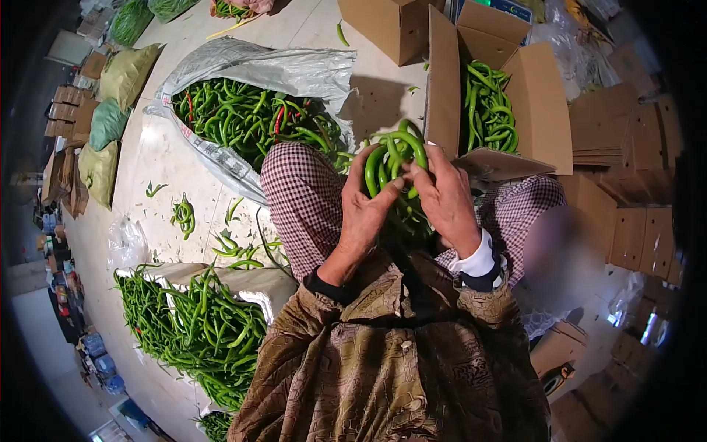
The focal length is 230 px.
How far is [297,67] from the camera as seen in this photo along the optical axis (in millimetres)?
529

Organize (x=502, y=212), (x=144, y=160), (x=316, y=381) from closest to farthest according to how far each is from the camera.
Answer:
(x=316, y=381) → (x=502, y=212) → (x=144, y=160)

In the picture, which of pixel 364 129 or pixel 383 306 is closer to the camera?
pixel 383 306

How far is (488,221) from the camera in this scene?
1.241 ft

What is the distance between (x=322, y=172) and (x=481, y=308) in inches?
12.48

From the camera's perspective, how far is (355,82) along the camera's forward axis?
0.708m

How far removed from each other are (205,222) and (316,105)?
2.194 ft

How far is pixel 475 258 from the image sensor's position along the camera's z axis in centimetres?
23.6

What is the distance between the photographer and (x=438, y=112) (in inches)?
13.70

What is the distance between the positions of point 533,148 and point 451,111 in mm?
222

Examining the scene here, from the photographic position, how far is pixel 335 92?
51.0cm

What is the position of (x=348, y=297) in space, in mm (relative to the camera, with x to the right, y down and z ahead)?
(4, 147, 354)

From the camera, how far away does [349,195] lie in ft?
0.998

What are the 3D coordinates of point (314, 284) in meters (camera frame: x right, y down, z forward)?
(-0.044, 0.110, 0.314)

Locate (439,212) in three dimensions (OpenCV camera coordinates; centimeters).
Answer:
(10.7, 0.4, 24.5)

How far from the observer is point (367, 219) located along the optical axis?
290 millimetres

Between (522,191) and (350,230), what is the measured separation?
31.2 cm

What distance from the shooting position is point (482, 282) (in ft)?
0.806

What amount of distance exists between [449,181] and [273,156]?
246 millimetres

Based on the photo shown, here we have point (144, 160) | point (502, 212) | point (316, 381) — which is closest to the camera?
point (316, 381)

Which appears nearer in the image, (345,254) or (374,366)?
(374,366)

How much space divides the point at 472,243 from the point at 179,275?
909mm

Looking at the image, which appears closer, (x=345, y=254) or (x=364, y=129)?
(x=345, y=254)
